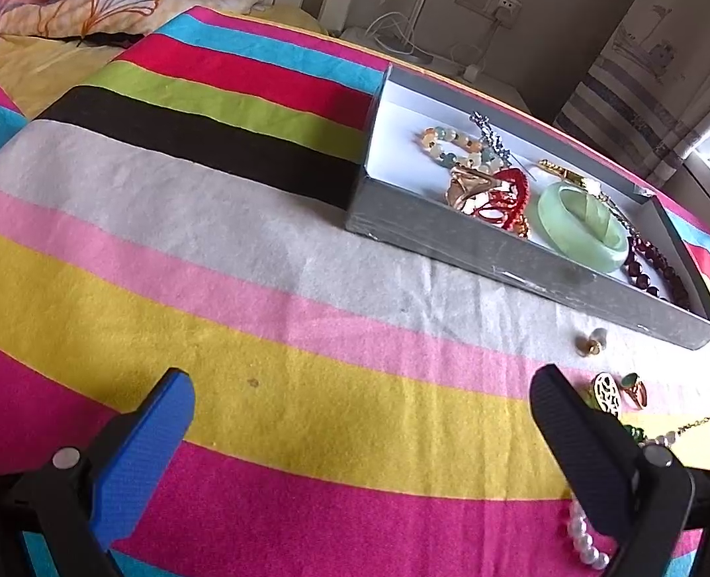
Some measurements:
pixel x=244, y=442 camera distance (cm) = 12.1
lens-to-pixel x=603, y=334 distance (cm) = 19.1
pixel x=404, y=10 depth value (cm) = 88.6
